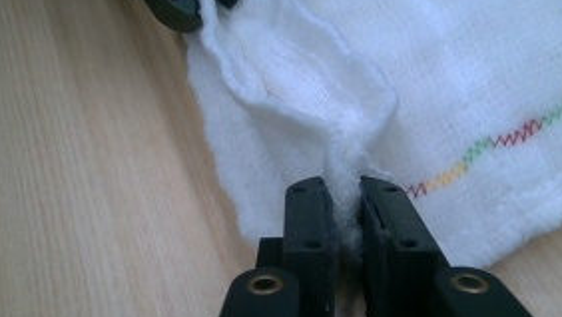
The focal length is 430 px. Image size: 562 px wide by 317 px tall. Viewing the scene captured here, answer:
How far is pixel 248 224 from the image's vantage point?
0.119 m

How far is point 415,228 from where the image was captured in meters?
0.078

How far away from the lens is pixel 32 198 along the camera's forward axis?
0.147 m

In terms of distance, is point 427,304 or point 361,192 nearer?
point 427,304

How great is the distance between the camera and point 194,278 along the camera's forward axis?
5.08 inches

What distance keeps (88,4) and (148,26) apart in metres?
0.032

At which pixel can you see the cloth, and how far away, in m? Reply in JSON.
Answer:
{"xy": [483, 54], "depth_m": 0.116}

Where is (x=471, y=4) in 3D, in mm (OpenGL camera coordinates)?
(55, 44, -123)

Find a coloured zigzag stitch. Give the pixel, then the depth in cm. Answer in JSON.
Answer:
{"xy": [523, 132], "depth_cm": 12.6}

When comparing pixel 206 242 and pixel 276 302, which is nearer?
pixel 276 302

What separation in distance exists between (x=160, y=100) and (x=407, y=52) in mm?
92

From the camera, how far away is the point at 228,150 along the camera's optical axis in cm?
13.0

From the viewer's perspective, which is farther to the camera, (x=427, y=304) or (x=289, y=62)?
(x=289, y=62)

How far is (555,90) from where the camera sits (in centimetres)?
12.9

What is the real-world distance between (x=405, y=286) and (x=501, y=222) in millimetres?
48

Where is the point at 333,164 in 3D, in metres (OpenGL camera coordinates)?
(0.012, -0.001, -0.098)

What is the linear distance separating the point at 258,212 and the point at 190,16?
0.059 metres

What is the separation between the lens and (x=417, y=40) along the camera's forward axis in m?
0.119

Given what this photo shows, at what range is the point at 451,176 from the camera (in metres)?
0.107
